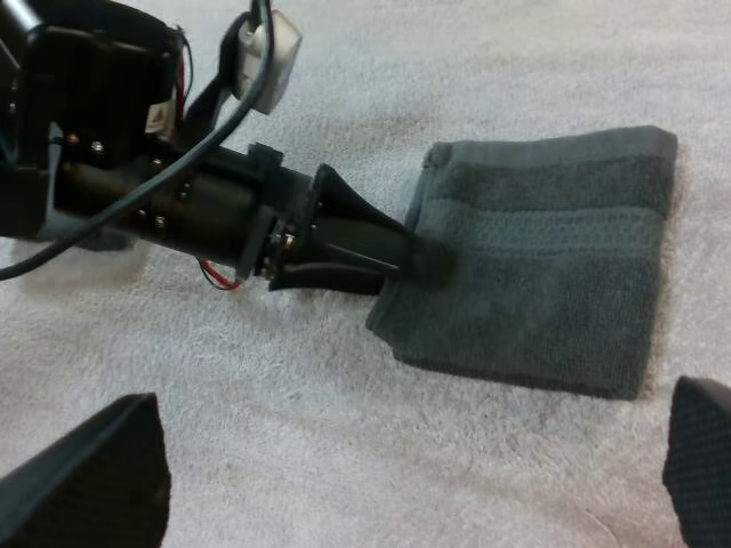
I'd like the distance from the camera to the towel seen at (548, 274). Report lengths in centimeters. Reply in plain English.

The z-distance from the camera to the towel seen at (548, 274) is 39.6 cm.

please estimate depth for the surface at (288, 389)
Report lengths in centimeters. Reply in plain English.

Seen from the camera, the surface at (288, 389) lies at a depth of 43.8 cm.

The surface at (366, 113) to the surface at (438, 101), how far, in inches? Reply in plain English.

The distance from the surface at (366, 113) to the surface at (438, 101) is 2.1 in.

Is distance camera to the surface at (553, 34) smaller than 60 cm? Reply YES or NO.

YES.

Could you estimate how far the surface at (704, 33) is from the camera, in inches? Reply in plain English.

The distance from the camera to the surface at (704, 33) is 16.3 in.

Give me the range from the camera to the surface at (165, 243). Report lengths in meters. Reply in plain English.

The surface at (165, 243) is at a depth of 0.340 m.

